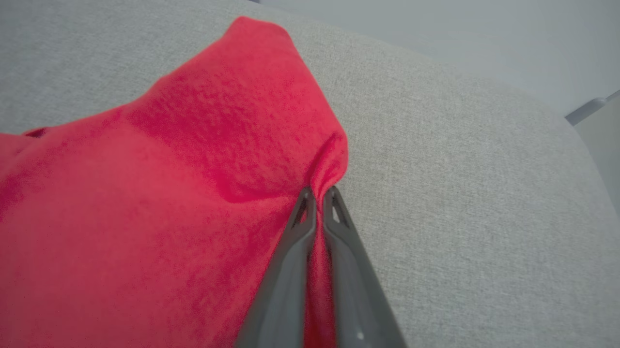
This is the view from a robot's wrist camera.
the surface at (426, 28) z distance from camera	21.0 in
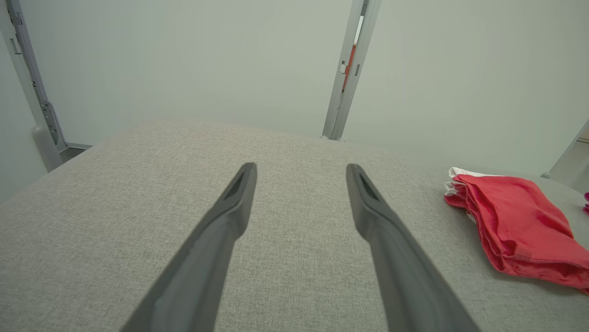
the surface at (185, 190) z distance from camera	10.9 in
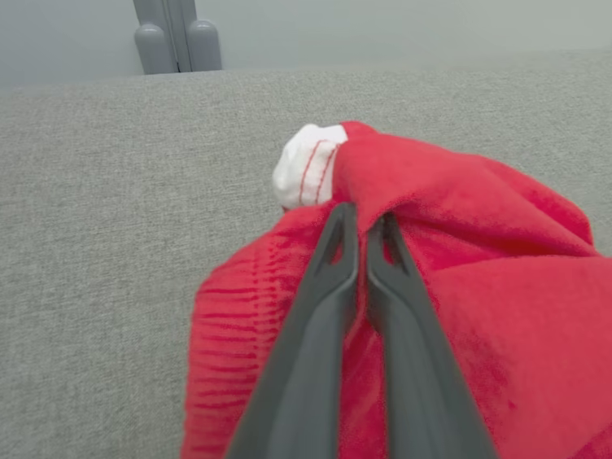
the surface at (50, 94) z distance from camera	10.4 in
